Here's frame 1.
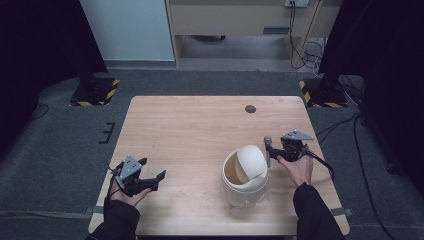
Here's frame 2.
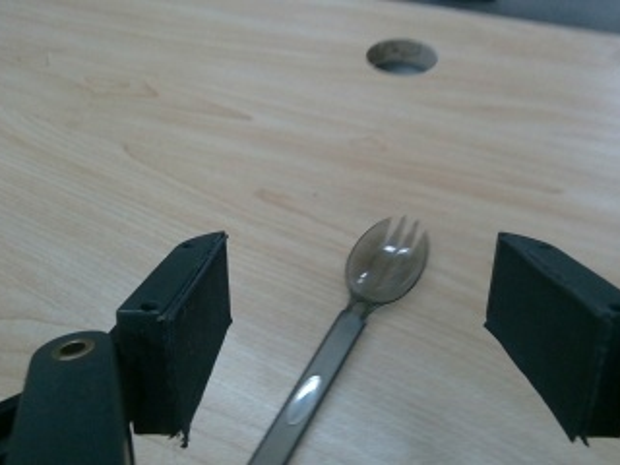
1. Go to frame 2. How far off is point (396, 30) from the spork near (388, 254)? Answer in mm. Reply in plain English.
Measured point to point, the spork near (388, 254) and point (396, 30) are 213 millimeters apart.
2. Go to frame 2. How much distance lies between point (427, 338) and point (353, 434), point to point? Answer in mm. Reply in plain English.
Measured point to point, point (427, 338) and point (353, 434) are 45 millimeters apart.
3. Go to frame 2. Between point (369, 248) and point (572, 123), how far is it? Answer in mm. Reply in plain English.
The 3D distance between point (572, 123) and point (369, 248) comes to 153 millimeters.
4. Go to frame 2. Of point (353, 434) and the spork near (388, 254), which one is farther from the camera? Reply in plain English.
Between the spork near (388, 254) and point (353, 434), the one lying at greater depth is the spork near (388, 254).
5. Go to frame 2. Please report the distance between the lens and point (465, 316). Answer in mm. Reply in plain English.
The distance from the camera to point (465, 316) is 165 millimeters.
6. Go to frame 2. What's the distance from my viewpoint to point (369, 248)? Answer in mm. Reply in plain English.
The range from the camera to point (369, 248) is 181 millimeters.
